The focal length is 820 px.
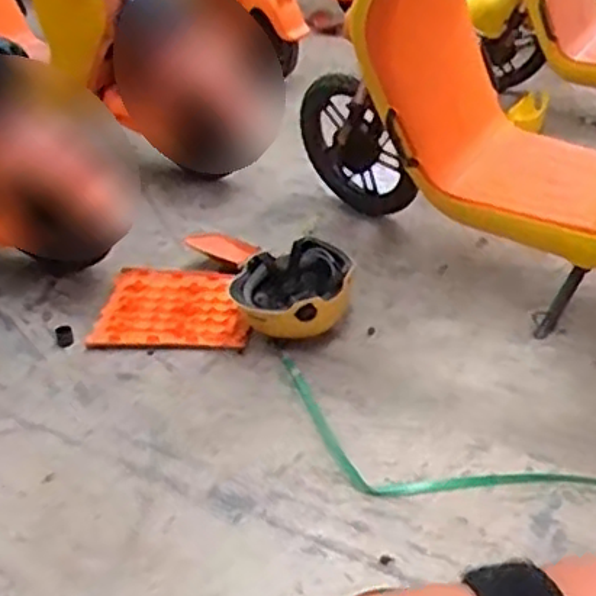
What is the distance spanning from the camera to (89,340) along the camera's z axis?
5.421ft

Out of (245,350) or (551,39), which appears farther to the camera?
(551,39)

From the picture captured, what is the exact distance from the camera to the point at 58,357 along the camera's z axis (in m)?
1.613

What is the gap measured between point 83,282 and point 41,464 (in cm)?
56.7

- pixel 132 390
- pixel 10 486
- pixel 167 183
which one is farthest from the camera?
pixel 167 183

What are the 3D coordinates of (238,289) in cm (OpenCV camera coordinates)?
(-12.0, -1.7, 165.6)

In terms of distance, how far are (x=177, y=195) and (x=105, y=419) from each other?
0.864 m

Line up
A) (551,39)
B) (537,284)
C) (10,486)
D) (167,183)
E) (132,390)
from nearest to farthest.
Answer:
(10,486), (132,390), (537,284), (167,183), (551,39)

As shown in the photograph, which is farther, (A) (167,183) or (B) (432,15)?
(A) (167,183)

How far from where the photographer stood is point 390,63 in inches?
66.17

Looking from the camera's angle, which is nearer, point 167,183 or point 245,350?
point 245,350

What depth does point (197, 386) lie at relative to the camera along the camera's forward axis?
1.542m

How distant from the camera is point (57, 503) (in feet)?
4.401

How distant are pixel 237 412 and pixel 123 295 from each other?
0.444 metres

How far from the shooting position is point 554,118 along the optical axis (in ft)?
8.916

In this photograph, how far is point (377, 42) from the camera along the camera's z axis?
1.637 meters

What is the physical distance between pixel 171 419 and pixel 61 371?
0.887 ft

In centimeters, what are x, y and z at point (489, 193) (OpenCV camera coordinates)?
(43.1, -23.5, 184.6)

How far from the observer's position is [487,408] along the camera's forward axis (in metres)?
1.501

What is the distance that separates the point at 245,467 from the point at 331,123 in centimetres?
100.7

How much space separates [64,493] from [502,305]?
1012 mm

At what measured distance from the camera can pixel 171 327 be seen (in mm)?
1686

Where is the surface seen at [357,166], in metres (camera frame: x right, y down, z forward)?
(0.150, -0.332, 2.058)
